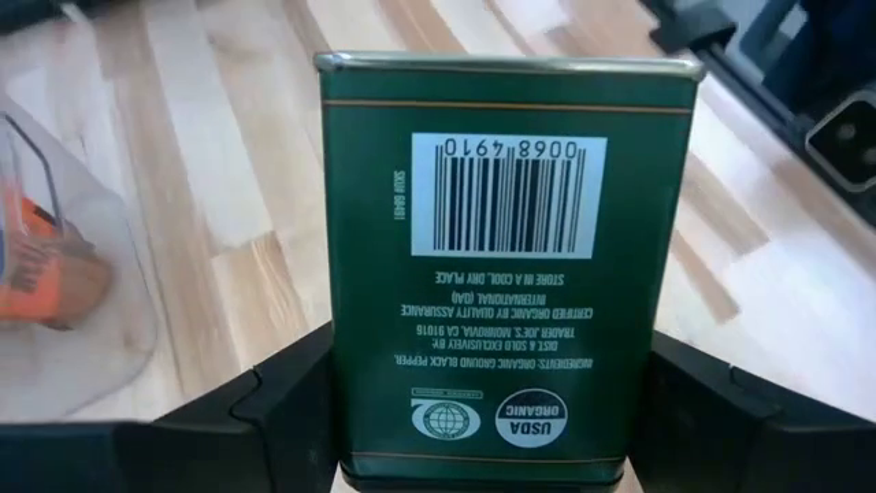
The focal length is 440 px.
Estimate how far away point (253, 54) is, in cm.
35.1
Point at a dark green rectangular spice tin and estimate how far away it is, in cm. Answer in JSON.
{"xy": [507, 260], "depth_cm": 6.9}
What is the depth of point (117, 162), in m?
0.317
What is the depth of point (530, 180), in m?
0.065
